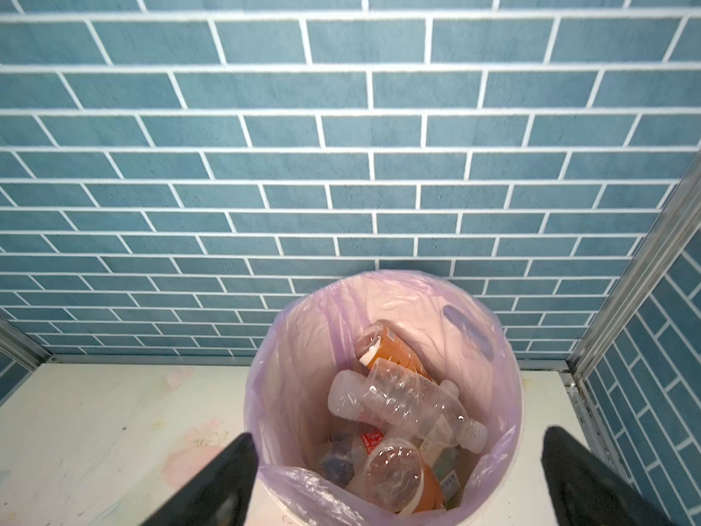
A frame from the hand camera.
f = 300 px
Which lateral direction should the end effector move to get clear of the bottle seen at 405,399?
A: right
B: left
B
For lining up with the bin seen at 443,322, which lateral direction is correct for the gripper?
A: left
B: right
B
